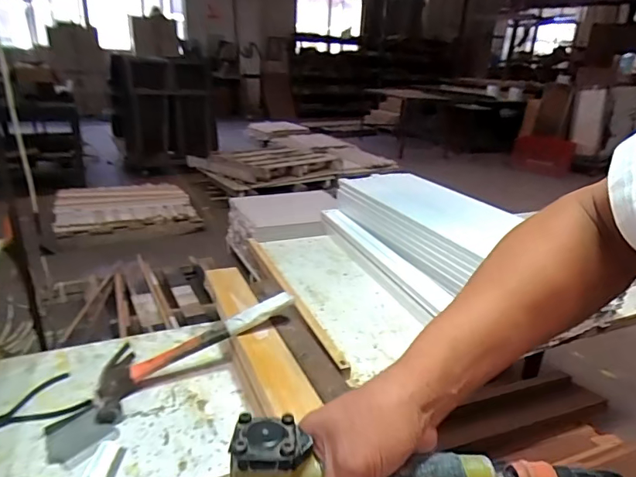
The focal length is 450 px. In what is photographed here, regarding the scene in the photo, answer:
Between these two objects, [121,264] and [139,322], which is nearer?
[139,322]

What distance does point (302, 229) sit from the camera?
2.578 meters

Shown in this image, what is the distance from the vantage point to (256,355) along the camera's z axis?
616mm

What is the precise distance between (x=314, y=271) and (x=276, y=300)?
34.4 cm

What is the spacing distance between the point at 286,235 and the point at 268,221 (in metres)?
0.125

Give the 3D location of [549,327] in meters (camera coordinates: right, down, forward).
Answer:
(0.167, 0.064, 0.327)

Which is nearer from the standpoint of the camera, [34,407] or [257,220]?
[34,407]

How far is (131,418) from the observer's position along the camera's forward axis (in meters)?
0.582

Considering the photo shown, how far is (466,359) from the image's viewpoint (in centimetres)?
30.9

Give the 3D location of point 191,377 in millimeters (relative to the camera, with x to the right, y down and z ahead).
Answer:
(-184, 202, 659)

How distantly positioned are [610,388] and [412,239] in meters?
1.261

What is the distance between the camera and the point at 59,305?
2.194 m

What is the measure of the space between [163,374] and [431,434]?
0.474 metres

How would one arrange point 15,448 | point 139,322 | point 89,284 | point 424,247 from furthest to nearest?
1. point 89,284
2. point 139,322
3. point 424,247
4. point 15,448

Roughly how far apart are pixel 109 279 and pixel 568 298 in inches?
88.32

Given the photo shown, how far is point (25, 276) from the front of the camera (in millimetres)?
963

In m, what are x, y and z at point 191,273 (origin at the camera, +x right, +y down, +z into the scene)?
(-0.669, 0.186, 2.397)

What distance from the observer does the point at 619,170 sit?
29.9 cm

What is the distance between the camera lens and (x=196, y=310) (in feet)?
6.642

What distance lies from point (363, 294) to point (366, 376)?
24.8cm

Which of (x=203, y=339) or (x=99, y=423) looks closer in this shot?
(x=99, y=423)

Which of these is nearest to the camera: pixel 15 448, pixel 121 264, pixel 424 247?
pixel 15 448

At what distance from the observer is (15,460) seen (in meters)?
0.516
